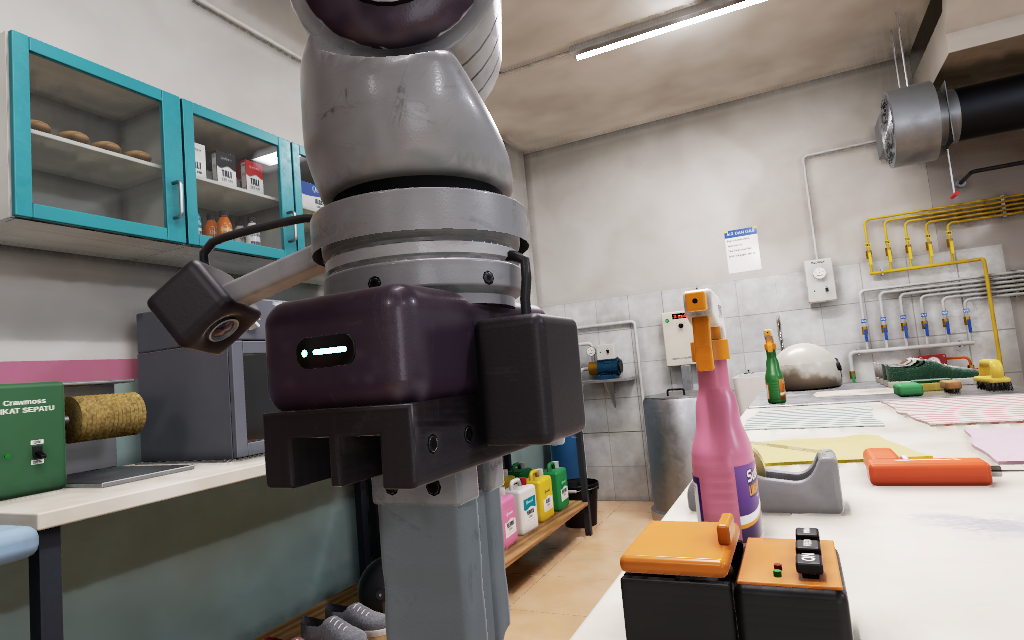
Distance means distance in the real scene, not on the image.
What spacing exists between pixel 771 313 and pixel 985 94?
1.611 metres

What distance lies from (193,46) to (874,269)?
3837mm

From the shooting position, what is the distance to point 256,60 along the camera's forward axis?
2390 mm

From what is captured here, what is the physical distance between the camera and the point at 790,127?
157.68 inches

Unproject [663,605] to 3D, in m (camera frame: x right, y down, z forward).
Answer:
(0.084, 0.159, 0.333)

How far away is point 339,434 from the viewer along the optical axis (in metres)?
0.149

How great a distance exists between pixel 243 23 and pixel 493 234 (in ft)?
8.652

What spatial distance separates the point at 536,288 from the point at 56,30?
3435mm

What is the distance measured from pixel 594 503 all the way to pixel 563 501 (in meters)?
0.435

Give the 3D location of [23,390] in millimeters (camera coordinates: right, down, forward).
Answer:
(-1041, 150, 1276)

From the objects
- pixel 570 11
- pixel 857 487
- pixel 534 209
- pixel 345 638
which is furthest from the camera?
pixel 534 209

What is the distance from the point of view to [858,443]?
3.146 ft

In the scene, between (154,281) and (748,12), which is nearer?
(154,281)

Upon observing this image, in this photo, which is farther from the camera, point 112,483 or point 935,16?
point 935,16

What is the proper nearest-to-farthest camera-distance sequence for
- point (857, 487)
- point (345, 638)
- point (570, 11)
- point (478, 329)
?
point (478, 329)
point (857, 487)
point (345, 638)
point (570, 11)

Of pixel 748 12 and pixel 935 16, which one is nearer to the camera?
pixel 748 12

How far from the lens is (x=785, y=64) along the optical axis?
3708 mm

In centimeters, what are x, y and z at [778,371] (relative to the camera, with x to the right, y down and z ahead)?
(80.2, 15.5, 180.1)

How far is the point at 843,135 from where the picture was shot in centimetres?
386.9

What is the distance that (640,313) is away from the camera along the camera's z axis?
14.382ft

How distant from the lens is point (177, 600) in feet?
6.033

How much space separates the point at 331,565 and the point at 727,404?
2309 millimetres

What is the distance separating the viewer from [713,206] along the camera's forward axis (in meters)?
4.198
